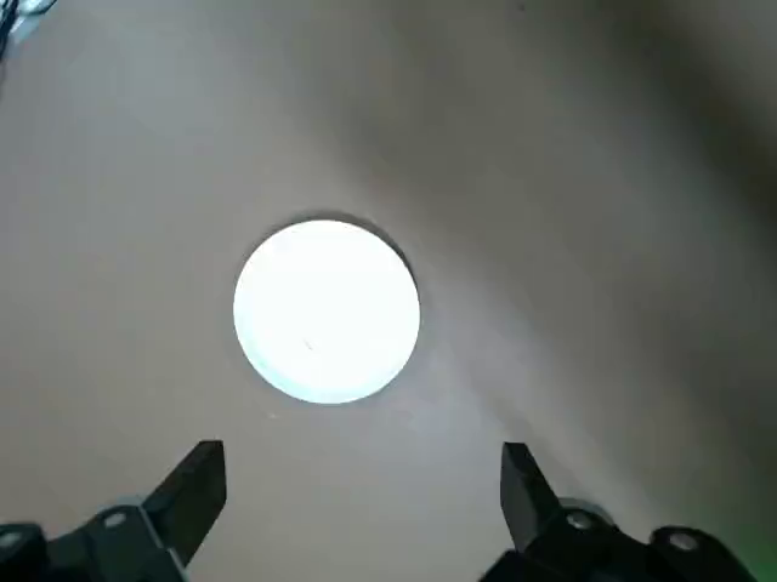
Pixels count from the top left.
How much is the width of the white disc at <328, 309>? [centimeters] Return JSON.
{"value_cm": 18.6}
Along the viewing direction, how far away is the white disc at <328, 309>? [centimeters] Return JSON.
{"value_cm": 48.1}
